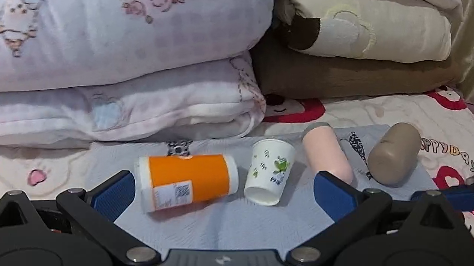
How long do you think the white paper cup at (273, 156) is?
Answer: 10.0 cm
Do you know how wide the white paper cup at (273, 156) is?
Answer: 5.6 cm
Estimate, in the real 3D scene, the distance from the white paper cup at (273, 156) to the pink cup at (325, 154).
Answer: 8.7 cm
